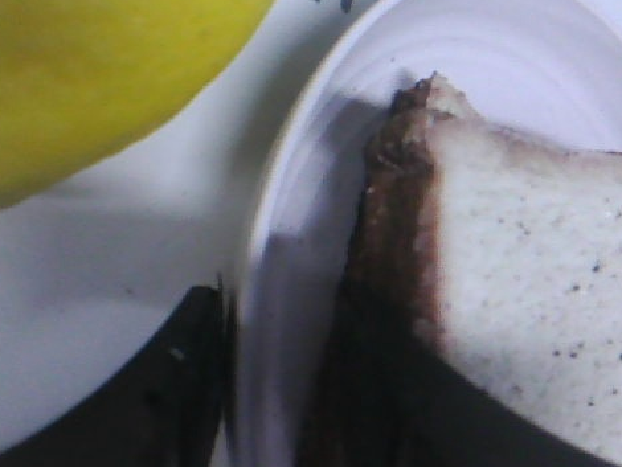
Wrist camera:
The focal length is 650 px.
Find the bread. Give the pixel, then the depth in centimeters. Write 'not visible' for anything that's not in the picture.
(556, 285), 14.9 centimetres

